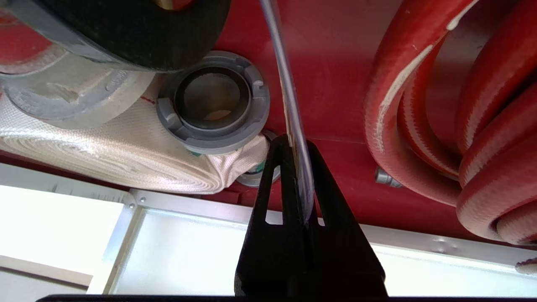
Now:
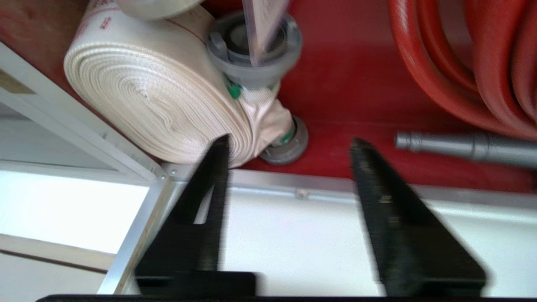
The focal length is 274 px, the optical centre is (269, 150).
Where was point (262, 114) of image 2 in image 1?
[230, 163]
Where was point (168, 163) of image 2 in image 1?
[137, 190]
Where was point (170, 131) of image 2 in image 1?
[131, 171]
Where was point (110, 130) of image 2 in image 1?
[61, 180]
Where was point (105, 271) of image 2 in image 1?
[85, 284]
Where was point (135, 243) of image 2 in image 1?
[105, 279]
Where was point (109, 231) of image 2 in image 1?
[83, 249]
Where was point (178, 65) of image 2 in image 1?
[120, 145]
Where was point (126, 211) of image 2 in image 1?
[99, 227]
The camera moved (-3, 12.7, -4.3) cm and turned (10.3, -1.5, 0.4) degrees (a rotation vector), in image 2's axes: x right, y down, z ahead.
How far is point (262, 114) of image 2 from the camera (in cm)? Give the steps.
In image 1: (230, 163)
Lens distortion: small
With the camera's turn undone = (230, 163) rotated by (-10.3, 1.5, -0.4) degrees = (237, 213)
Disparity in y = 213 − 114 = 99 px
Pixels from centre = 213 − 150 = 63 px
Depth = (focal length × move down − pixels from centre × move ahead) ÷ disparity = (274 × 12.7 − 63 × (-4.3)) ÷ 99 = (3479.8 − (-270.9)) ÷ 99 = 3750.7 ÷ 99 = 37.9 cm
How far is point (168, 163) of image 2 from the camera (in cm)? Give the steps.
In image 1: (137, 190)
Lens distortion: small
With the camera's turn undone = (137, 190) rotated by (-10.3, 1.5, -0.4) degrees = (141, 242)
Disparity in y = 242 − 163 = 79 px
Pixels from centre = 242 − 150 = 92 px
Depth = (focal length × move down − pixels from centre × move ahead) ÷ disparity = (274 × 12.7 − 92 × (-4.3)) ÷ 79 = (3479.8 − (-395.6)) ÷ 79 = 3875.4 ÷ 79 = 49.1 cm
